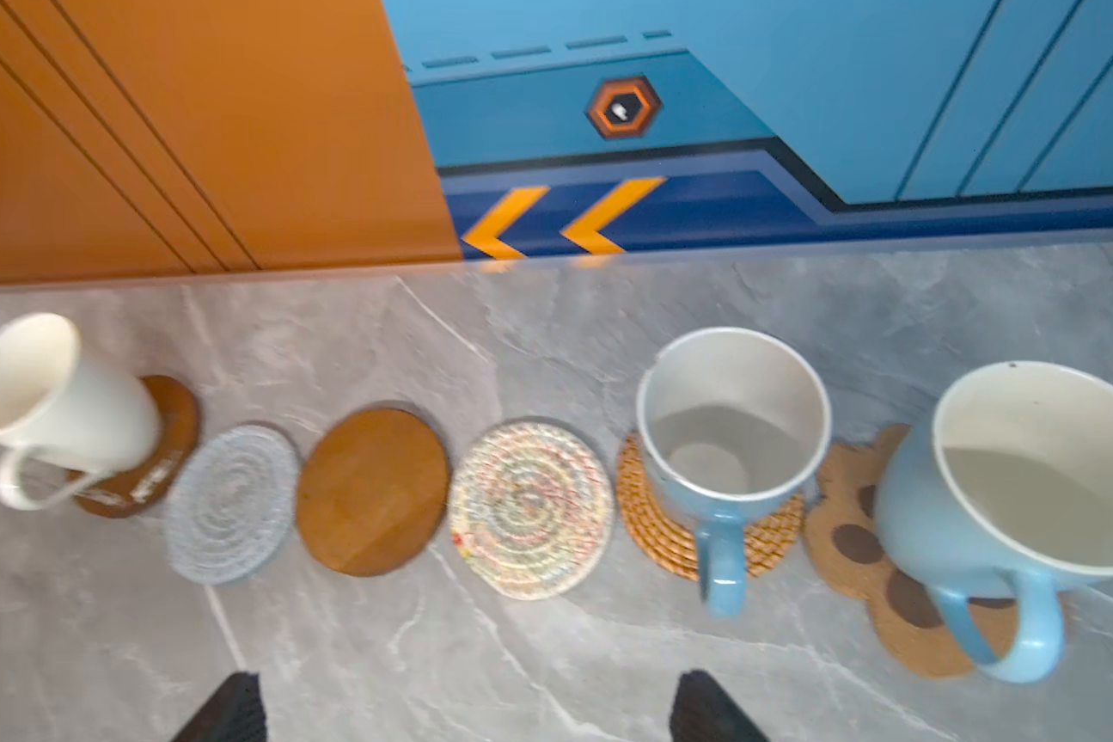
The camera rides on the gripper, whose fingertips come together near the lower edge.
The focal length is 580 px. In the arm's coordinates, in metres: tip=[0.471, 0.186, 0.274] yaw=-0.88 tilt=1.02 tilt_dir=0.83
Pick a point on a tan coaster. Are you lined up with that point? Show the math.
Tan coaster: pixel (664, 540)
Going straight down, the gripper lands at: (574, 725)
Error right in the picture ≈ 0.062 m
Error up in the picture ≈ 0.089 m
Picture right, in the arm's axes = (cos(yaw), sin(yaw)) = (cos(-0.88), sin(-0.88)) = (0.637, -0.771)
Picture up, in the arm's axes = (-sin(yaw), cos(yaw)) = (0.771, 0.637)
Move = error right × picture right + error up × picture up = 0.062 × (0.637, -0.771) + 0.089 × (0.771, 0.637) = (0.108, 0.009) m
Goal = tip + move = (0.471, 0.186) + (0.108, 0.009) = (0.579, 0.195) m
Distance to move = √(0.108² + 0.009²) = 0.108 m
Lined up (within 0.02 m)? 0.108 ≥ 0.02, so no
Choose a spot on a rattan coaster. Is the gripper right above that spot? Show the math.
Rattan coaster: pixel (533, 511)
Going straight down, the gripper lands at: (574, 725)
Error right in the picture ≈ -0.016 m
Error up in the picture ≈ 0.111 m
Picture right, in the arm's axes = (cos(yaw), sin(yaw)) = (cos(-0.88), sin(-0.88)) = (0.637, -0.771)
Picture up, in the arm's axes = (-sin(yaw), cos(yaw)) = (0.771, 0.637)
Move = error right × picture right + error up × picture up = -0.016 × (0.637, -0.771) + 0.111 × (0.771, 0.637) = (0.075, 0.083) m
Goal = tip + move = (0.471, 0.186) + (0.075, 0.083) = (0.546, 0.269) m
Distance to move = √(0.075² + 0.083²) = 0.112 m
Lined up (within 0.02 m)? 0.112 ≥ 0.02, so no
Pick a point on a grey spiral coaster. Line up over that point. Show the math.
Grey spiral coaster: pixel (229, 518)
Going straight down, the gripper lands at: (574, 725)
Error right in the picture ≈ -0.230 m
Error up in the picture ≈ 0.122 m
Picture right, in the arm's axes = (cos(yaw), sin(yaw)) = (cos(-0.88), sin(-0.88)) = (0.637, -0.771)
Picture up, in the arm's axes = (-sin(yaw), cos(yaw)) = (0.771, 0.637)
Move = error right × picture right + error up × picture up = -0.230 × (0.637, -0.771) + 0.122 × (0.771, 0.637) = (-0.052, 0.255) m
Goal = tip + move = (0.471, 0.186) + (-0.052, 0.255) = (0.419, 0.441) m
Distance to move = √((-0.052)² + 0.255²) = 0.260 m
Already lined up (within 0.02 m)? 0.260 ≥ 0.02, so no
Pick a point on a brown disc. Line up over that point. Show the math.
Brown disc: pixel (372, 489)
Going straight down, the gripper lands at: (574, 725)
Error right in the picture ≈ -0.123 m
Error up in the picture ≈ 0.131 m
Picture right, in the arm's axes = (cos(yaw), sin(yaw)) = (cos(-0.88), sin(-0.88)) = (0.637, -0.771)
Picture up, in the arm's axes = (-sin(yaw), cos(yaw)) = (0.771, 0.637)
Move = error right × picture right + error up × picture up = -0.123 × (0.637, -0.771) + 0.131 × (0.771, 0.637) = (0.023, 0.178) m
Goal = tip + move = (0.471, 0.186) + (0.023, 0.178) = (0.494, 0.364) m
Distance to move = √(0.023² + 0.178²) = 0.179 m
Already lined up (within 0.02 m)? 0.179 ≥ 0.02, so no
